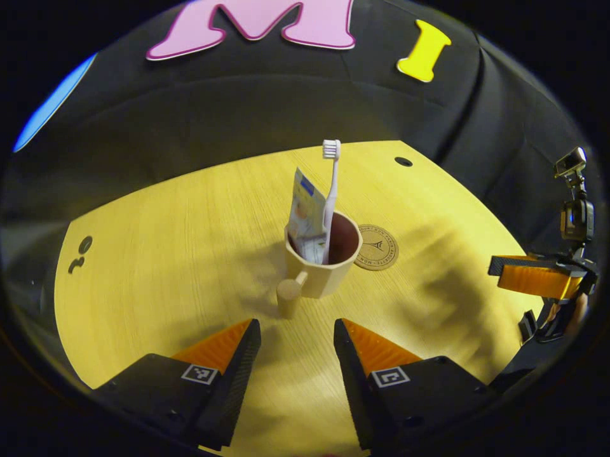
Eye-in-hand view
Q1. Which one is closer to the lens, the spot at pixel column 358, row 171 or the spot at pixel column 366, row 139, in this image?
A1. The spot at pixel column 358, row 171

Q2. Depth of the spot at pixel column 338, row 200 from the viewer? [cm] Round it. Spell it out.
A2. Thirty-eight centimetres

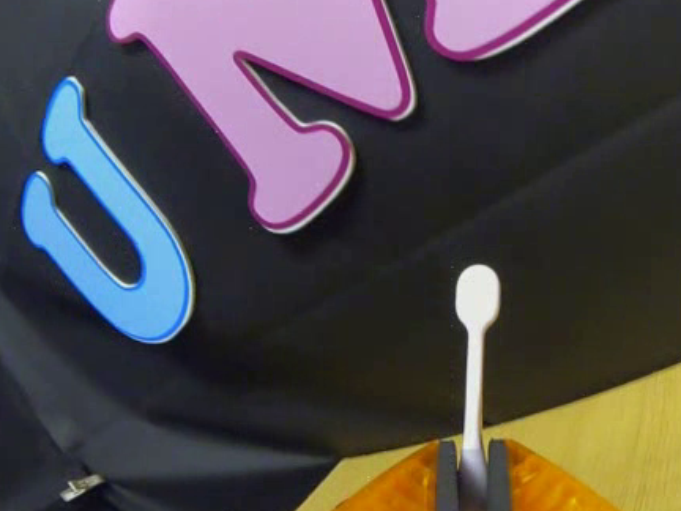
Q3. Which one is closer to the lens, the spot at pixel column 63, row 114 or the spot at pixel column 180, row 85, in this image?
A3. The spot at pixel column 180, row 85

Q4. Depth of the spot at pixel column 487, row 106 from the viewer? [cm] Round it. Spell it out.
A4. Thirty-one centimetres

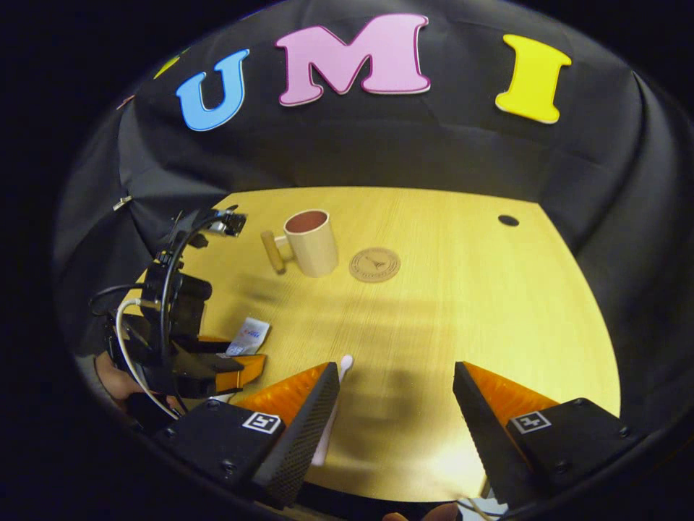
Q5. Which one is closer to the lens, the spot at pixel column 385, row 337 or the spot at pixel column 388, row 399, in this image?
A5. The spot at pixel column 388, row 399

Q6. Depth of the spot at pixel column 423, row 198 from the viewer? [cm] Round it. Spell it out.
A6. Fifty-eight centimetres

